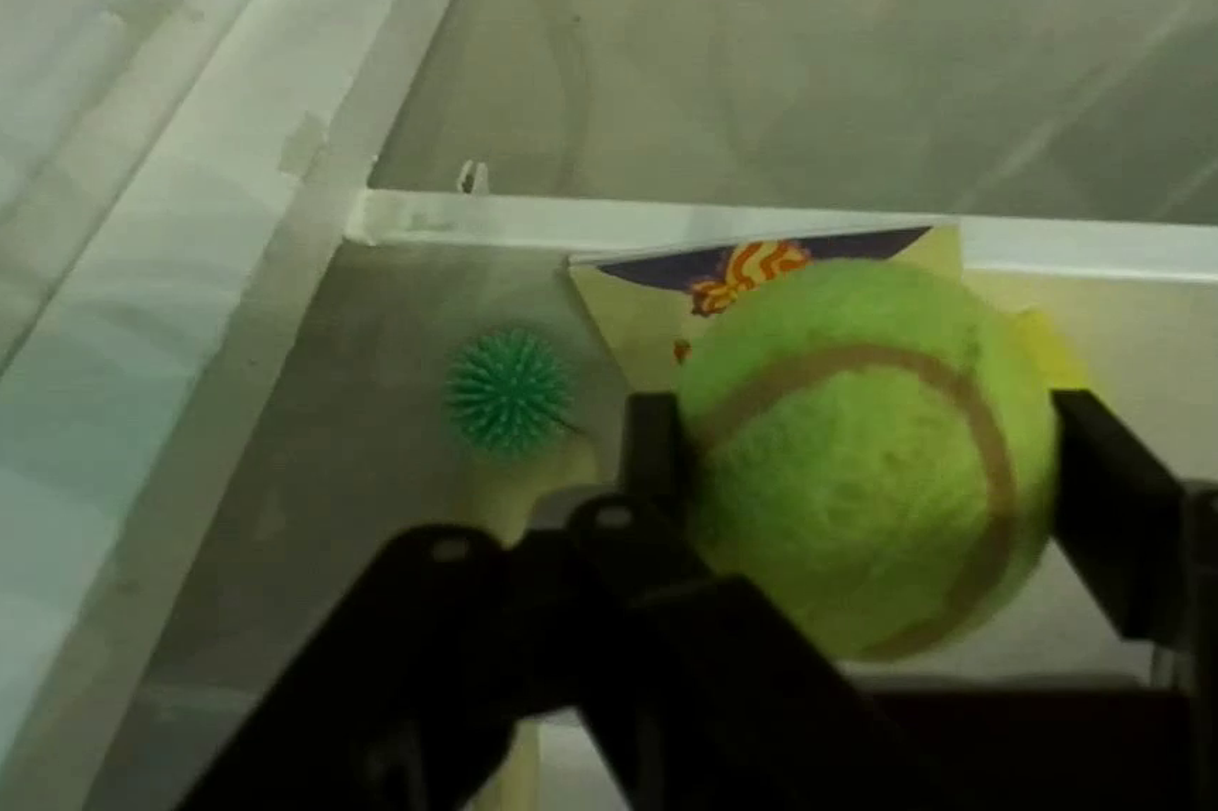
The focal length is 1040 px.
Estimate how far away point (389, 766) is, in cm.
8.7
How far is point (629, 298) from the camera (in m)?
0.285
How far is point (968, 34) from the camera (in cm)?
52.2
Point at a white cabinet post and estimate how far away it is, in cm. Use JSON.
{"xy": [232, 205], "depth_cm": 25.7}
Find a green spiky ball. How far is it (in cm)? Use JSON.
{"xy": [510, 390], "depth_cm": 30.1}
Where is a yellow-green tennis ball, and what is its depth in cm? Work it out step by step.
Location: (868, 458)
Endpoints: (697, 458), (1057, 439)
Apparent span = sqrt((1057 - 697)^2 + (458 - 439)^2) = 361 px
Real span ≈ 5.3 cm
Distance = focal length * real span / apparent span = 1040 * 5.3 / 361 = 15.3 cm
